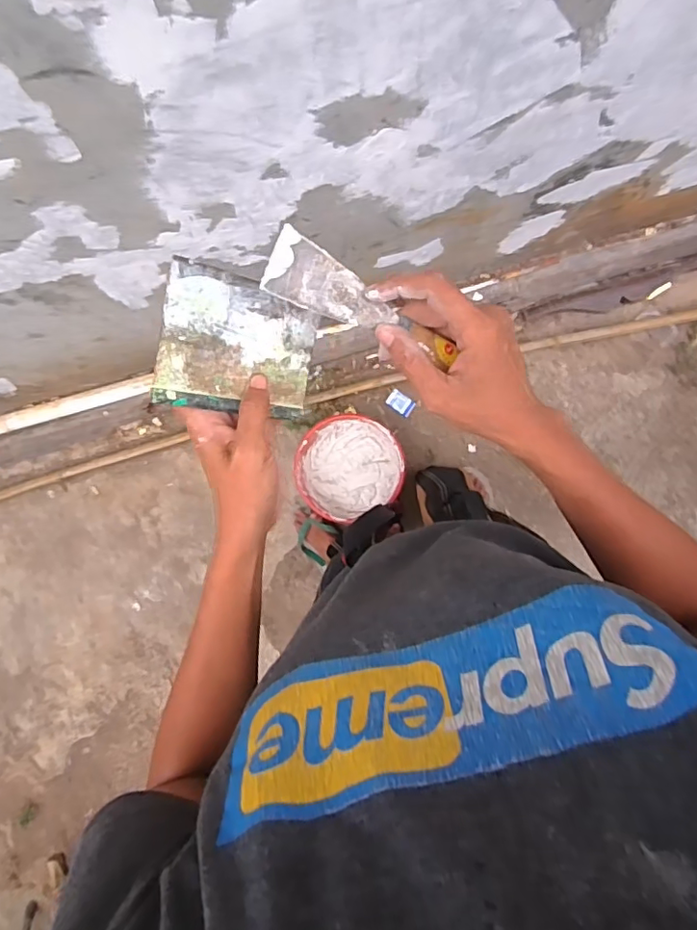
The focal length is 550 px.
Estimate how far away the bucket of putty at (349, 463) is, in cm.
136.3
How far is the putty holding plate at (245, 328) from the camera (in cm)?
37.5
